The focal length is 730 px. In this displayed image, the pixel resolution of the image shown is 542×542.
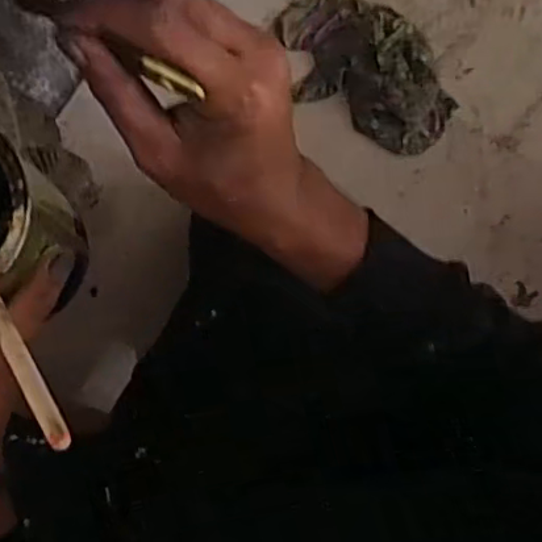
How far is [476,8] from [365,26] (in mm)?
152

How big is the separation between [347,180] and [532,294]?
27.7cm

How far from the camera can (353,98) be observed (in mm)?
956

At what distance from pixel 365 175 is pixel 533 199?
0.716 feet

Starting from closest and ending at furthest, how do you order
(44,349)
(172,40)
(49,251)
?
(172,40) < (49,251) < (44,349)

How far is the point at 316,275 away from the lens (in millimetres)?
392

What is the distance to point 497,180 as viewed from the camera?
0.962 metres

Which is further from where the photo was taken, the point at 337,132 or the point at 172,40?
the point at 337,132

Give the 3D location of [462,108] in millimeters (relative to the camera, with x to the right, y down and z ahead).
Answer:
(245, -207, 954)

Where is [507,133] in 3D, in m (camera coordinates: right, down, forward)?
(0.313, -0.182, 0.990)

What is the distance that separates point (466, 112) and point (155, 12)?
726mm

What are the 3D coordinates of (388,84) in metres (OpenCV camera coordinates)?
(0.149, -0.236, 0.947)

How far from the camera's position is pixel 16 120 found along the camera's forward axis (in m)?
0.652

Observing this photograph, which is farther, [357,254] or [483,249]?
[483,249]

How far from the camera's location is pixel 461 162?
955 mm

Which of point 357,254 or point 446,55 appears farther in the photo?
point 446,55

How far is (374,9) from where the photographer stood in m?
0.977

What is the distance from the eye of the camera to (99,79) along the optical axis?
0.323m

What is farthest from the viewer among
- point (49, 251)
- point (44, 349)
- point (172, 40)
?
point (44, 349)

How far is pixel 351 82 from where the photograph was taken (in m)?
0.952

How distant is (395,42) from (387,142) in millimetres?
128

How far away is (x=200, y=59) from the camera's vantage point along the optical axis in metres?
0.306

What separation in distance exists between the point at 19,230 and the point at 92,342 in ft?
1.985
